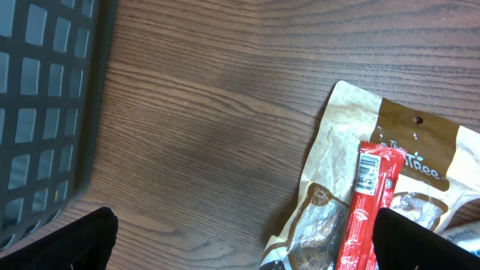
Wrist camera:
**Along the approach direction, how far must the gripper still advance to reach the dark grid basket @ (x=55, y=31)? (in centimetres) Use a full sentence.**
Counting only the direction the gripper points, the dark grid basket @ (x=55, y=31) is ahead of the jaw tips by 13.1 cm.

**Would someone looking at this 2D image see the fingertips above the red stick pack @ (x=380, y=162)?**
No.

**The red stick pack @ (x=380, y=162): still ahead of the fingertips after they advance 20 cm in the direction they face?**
No

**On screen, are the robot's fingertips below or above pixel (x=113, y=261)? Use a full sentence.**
The robot's fingertips appear above pixel (x=113, y=261) in the shot.

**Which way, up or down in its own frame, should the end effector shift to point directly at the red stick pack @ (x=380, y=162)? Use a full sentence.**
In the tool frame, the vertical direction toward the red stick pack @ (x=380, y=162) is down.

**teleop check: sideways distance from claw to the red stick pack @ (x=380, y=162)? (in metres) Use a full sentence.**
The lateral shift required before the jaws line up with the red stick pack @ (x=380, y=162) is 0.116 m right.

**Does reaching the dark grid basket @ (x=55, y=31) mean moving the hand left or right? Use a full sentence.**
In the photo, the dark grid basket @ (x=55, y=31) is found to the left of the gripper.

